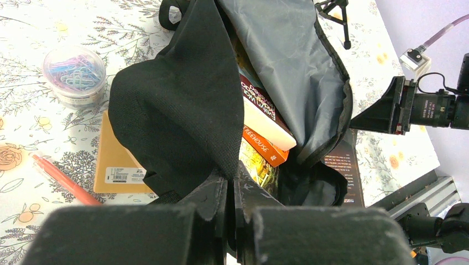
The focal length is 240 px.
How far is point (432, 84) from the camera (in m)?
0.705
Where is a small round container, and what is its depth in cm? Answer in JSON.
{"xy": [73, 68], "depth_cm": 26.7}
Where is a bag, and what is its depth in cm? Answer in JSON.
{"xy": [176, 112], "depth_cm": 13.6}
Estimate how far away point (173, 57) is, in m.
0.209
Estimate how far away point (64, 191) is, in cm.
26.6
